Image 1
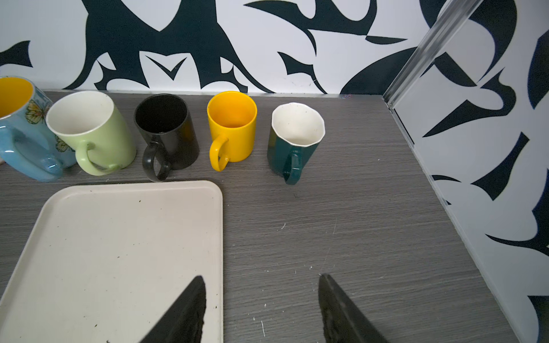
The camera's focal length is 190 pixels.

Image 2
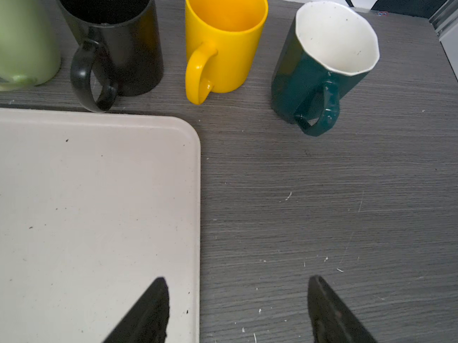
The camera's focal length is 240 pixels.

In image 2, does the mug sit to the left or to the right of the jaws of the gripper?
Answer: right
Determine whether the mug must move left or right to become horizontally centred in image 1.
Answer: right
